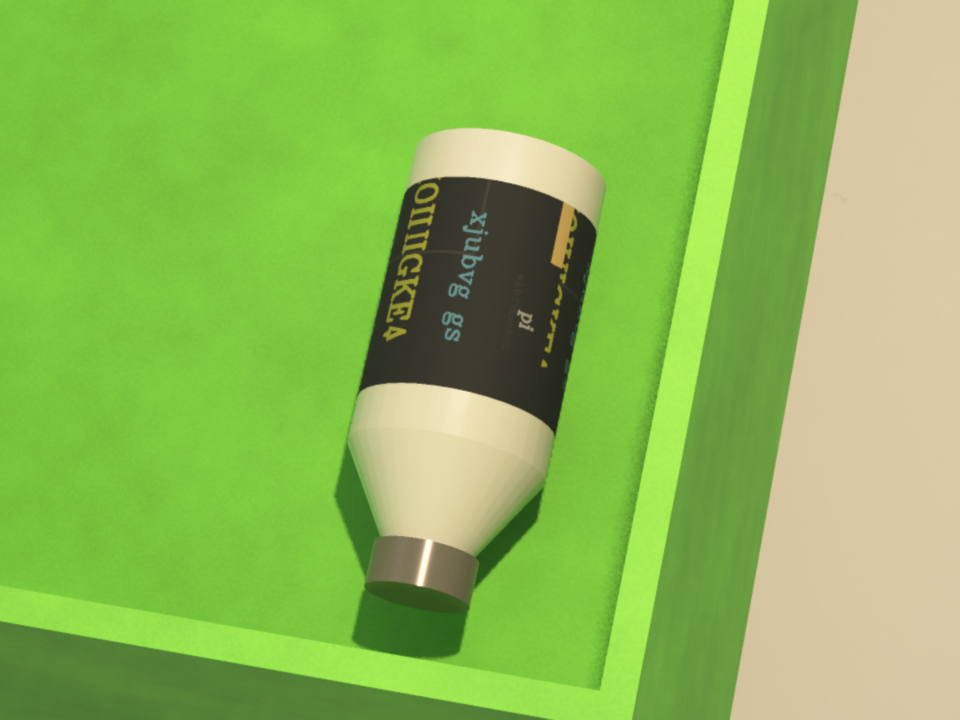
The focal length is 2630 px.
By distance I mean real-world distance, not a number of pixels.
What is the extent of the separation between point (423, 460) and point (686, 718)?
0.423 feet

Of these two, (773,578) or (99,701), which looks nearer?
(99,701)

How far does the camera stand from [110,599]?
771mm

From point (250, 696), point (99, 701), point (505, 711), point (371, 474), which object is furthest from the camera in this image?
point (371, 474)

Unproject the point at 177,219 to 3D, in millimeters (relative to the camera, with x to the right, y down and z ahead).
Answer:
(-93, -43, 810)

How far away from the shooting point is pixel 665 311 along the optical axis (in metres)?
0.777

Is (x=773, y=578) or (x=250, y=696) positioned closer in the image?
(x=250, y=696)

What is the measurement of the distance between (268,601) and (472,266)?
119 millimetres

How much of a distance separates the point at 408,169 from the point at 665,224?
0.081 m

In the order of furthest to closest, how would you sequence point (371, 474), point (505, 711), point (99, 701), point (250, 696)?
point (371, 474) > point (99, 701) > point (250, 696) > point (505, 711)

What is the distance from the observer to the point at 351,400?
782 millimetres

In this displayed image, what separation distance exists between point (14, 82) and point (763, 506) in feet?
0.912

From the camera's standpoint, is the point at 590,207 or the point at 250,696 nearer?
the point at 250,696

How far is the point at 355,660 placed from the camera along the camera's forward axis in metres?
0.530

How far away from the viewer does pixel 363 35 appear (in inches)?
32.38

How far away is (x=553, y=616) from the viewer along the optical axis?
0.751 metres

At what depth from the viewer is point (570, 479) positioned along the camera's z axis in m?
0.764

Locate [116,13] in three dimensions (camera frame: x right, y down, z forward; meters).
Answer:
(-0.116, -0.110, 0.838)

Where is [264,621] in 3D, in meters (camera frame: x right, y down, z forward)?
(-0.063, 0.076, 0.762)

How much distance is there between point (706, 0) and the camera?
2.657ft

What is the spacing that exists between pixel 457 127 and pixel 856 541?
0.178 metres

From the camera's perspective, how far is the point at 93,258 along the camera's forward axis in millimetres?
809
